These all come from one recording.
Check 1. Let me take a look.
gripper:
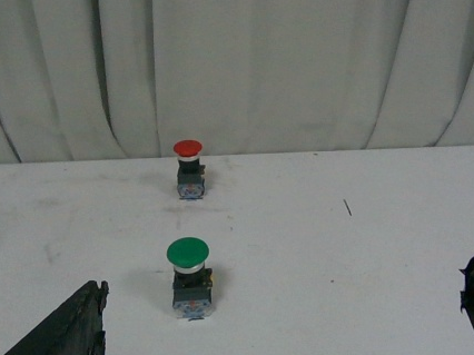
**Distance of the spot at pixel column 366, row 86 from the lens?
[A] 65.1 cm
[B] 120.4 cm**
A

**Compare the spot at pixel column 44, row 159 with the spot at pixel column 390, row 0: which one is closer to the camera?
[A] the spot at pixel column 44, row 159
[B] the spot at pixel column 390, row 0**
B

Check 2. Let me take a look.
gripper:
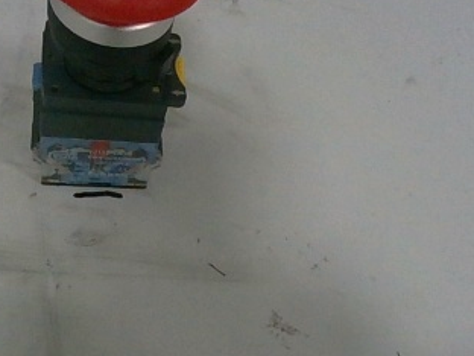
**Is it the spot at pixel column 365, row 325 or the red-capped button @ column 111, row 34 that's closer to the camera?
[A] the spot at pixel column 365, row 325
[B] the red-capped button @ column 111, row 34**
B

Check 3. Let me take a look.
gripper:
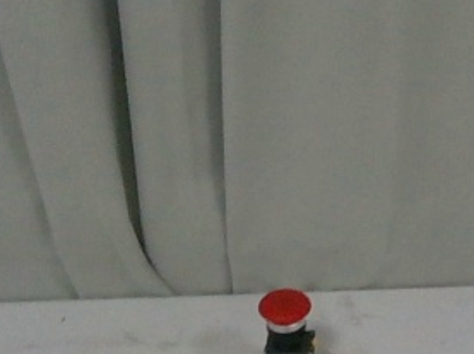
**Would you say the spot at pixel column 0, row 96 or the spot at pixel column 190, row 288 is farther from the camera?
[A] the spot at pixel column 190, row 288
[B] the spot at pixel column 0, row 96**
A

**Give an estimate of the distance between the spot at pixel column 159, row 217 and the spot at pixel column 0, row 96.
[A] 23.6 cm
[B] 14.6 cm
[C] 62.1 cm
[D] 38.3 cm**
B

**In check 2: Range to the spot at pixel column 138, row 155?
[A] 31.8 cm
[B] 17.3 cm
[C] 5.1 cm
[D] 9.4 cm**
B

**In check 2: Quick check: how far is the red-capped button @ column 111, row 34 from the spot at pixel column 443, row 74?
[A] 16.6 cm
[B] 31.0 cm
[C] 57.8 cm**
A

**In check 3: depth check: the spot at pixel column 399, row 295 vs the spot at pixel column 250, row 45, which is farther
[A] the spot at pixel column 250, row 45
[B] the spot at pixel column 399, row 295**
B

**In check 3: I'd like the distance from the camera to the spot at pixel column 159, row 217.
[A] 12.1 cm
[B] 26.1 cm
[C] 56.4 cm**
C

